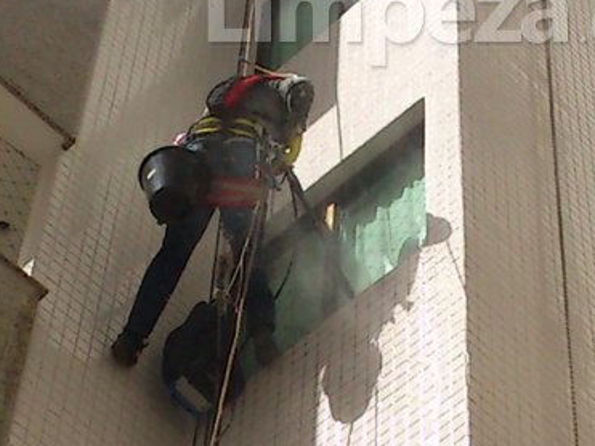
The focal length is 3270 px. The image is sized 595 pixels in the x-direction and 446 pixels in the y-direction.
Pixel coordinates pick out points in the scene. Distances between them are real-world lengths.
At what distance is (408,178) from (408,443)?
8.93 ft

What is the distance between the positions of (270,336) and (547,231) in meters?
1.34

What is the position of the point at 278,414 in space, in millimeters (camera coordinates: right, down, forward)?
(-82, 820, 13990)

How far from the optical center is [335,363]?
13.8 metres

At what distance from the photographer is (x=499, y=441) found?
1198cm

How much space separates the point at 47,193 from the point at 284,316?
4.13ft

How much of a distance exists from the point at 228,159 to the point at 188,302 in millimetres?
1004

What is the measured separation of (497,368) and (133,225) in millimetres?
3633

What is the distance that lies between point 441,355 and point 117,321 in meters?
2.69

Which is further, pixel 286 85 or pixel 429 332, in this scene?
pixel 286 85

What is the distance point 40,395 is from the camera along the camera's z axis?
1372 cm

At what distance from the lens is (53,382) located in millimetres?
13900

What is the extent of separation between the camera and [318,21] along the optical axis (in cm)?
1806

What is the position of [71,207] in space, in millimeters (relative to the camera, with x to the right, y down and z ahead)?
(-1050, -71, 15185)

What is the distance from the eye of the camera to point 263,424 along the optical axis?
14.1 meters

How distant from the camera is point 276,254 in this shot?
1580cm

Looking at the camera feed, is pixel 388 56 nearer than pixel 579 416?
No

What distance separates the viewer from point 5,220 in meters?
16.0

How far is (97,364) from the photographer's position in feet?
47.2

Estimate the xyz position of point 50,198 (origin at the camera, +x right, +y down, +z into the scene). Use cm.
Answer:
(-114, -11, 1511)

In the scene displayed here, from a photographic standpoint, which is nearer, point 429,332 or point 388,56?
point 429,332
